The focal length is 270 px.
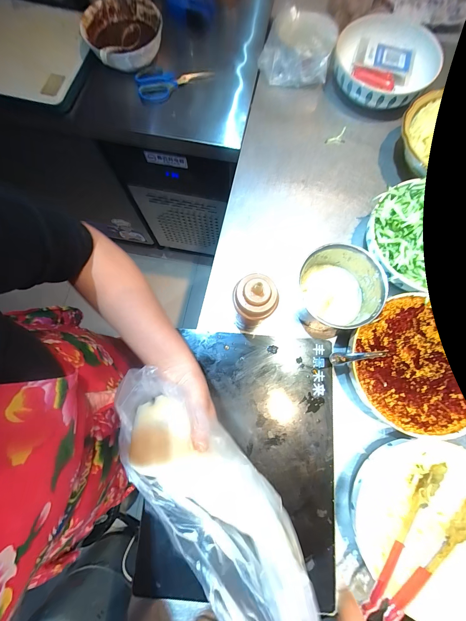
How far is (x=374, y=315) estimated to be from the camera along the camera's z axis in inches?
16.67

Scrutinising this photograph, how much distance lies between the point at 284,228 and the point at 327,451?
0.430m

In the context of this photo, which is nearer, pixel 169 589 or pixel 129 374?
pixel 129 374

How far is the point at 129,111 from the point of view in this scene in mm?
605

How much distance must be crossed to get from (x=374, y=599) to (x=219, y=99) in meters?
0.953

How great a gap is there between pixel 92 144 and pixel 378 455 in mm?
875

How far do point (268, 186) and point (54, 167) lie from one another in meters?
0.645

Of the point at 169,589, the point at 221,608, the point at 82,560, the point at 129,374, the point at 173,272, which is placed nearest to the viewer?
the point at 221,608

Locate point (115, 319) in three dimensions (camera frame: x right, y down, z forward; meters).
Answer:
(-0.150, 0.011, 0.342)

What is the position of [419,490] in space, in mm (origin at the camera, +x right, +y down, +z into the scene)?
(275, 267, 396)

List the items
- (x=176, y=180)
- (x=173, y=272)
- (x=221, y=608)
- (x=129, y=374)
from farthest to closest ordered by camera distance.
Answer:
(x=173, y=272) > (x=176, y=180) > (x=129, y=374) > (x=221, y=608)

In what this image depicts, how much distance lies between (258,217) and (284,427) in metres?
0.420

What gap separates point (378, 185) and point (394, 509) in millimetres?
616

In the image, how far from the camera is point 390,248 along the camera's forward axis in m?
0.483

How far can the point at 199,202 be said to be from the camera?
2.759ft

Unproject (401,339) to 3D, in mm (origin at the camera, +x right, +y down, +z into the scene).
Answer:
(285, 48, 455)

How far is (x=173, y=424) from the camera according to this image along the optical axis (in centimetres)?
28.3

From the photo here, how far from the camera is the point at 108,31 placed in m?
0.642

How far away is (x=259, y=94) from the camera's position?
650 mm

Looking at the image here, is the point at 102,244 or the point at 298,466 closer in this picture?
the point at 102,244

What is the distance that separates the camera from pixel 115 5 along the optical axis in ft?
2.007

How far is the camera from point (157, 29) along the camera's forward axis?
24.75 inches

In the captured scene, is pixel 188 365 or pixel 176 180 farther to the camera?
pixel 176 180
